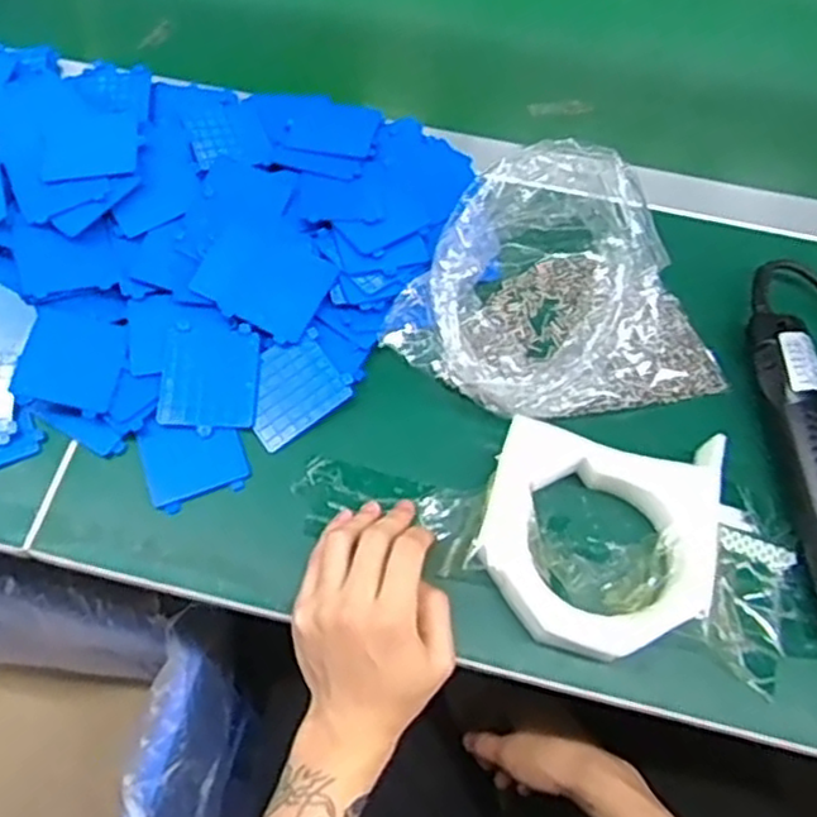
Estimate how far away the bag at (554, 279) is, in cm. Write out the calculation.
Opposite edges: (381, 344), (706, 344)
Real size ≈ 20.9 cm
Apparent size = 706 - 381 = 325 px
Focal length ≈ 830 px
Distance = focal length * real size / apparent size = 830 * 20.9 / 325 = 53.4 cm
